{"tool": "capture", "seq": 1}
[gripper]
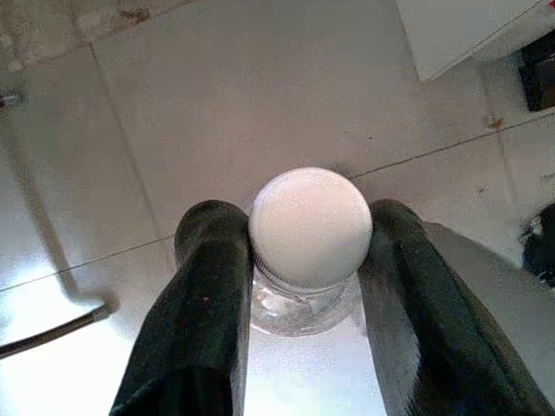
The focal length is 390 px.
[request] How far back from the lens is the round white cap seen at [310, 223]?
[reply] Close to 8.6 cm.
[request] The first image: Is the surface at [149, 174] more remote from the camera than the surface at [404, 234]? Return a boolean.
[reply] True
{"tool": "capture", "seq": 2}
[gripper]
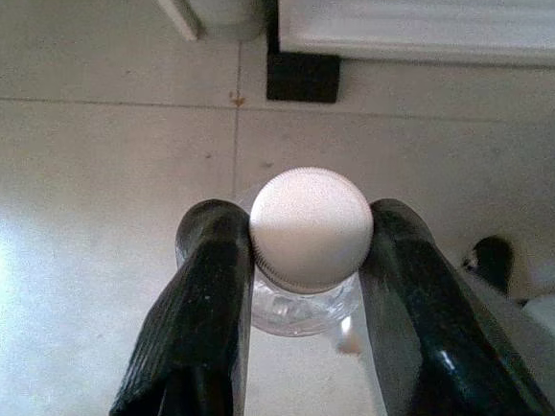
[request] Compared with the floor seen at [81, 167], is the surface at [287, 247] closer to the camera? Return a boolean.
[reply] True
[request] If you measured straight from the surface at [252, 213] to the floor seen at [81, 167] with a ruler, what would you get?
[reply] Somewhere around 66.0 cm.
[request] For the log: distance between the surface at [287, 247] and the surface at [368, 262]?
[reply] Close to 1.9 cm.
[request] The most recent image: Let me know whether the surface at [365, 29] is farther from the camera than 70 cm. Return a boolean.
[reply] False
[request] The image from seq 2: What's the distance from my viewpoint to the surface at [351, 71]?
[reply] 62.5 cm from the camera.
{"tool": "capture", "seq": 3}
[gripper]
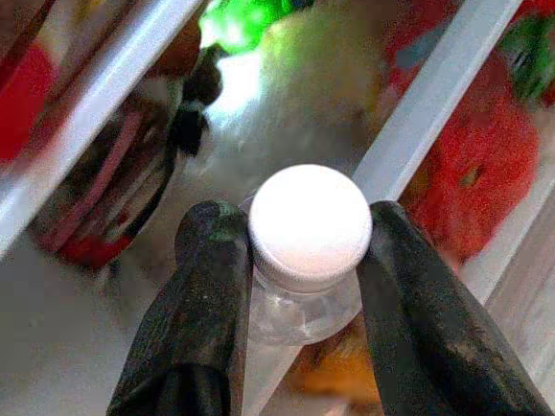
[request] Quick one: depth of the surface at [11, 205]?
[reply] Maybe 11.8 cm.
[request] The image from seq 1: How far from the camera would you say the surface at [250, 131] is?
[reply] The camera is 62.3 cm from the surface at [250, 131].
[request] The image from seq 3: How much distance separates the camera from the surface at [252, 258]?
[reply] About 9.1 cm.
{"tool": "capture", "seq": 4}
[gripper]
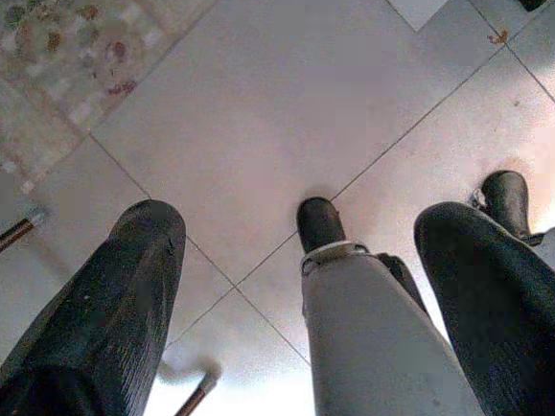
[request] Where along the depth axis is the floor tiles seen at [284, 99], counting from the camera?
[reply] 60.1 cm from the camera.
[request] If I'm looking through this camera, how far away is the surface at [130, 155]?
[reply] 63.0 cm, roughly.
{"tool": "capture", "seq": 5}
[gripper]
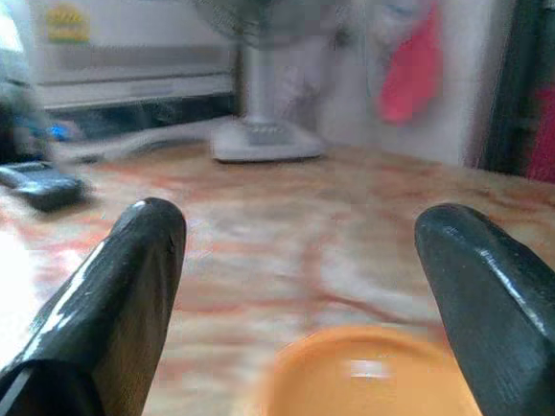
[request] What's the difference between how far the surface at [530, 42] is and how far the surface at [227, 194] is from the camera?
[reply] Estimated 20.1 cm.
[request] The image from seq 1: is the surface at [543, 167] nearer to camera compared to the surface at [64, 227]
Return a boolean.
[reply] True
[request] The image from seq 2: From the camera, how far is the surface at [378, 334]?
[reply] Roughly 8.1 cm from the viewpoint.
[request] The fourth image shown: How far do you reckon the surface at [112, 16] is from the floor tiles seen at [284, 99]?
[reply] It's about 29.4 cm.
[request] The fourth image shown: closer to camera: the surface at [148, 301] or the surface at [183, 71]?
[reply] That would be the surface at [148, 301].
